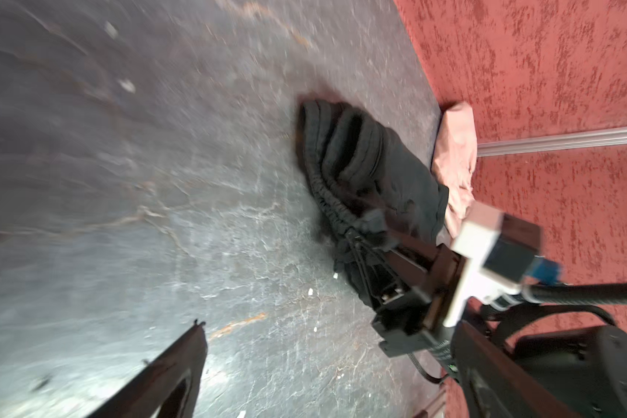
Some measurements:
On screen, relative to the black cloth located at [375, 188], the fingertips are lower.
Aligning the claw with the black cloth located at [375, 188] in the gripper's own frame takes 57 mm right and 36 mm down.
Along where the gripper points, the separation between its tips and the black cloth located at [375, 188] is 202 mm.
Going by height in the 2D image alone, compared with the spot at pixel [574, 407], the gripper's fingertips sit higher.
